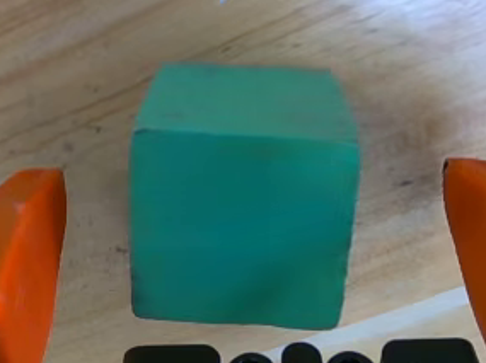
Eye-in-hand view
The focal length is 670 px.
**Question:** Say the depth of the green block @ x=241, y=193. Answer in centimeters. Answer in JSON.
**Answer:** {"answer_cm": 11.9}

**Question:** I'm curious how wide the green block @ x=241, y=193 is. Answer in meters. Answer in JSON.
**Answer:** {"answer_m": 0.040}

